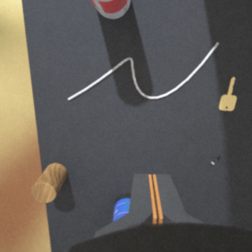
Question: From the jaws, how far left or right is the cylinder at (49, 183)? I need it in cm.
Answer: left: 15.0

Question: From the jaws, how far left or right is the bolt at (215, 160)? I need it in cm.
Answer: right: 14.6

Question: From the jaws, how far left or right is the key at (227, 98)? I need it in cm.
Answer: right: 15.0

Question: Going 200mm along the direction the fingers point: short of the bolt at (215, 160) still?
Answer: yes

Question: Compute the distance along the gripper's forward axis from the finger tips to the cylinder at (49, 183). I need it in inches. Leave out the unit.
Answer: 6.9

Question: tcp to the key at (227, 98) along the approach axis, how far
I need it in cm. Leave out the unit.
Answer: 23.9

